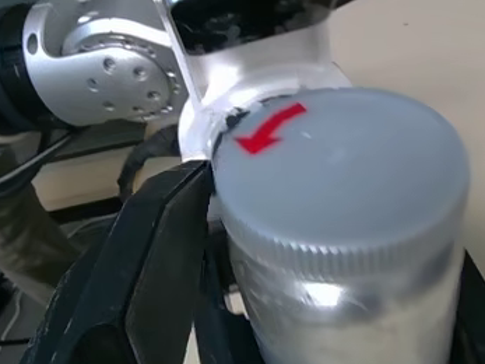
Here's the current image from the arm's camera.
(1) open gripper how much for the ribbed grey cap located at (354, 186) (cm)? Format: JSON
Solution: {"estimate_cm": 4.8}
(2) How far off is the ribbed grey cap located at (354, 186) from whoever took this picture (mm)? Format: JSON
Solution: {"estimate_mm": 102}
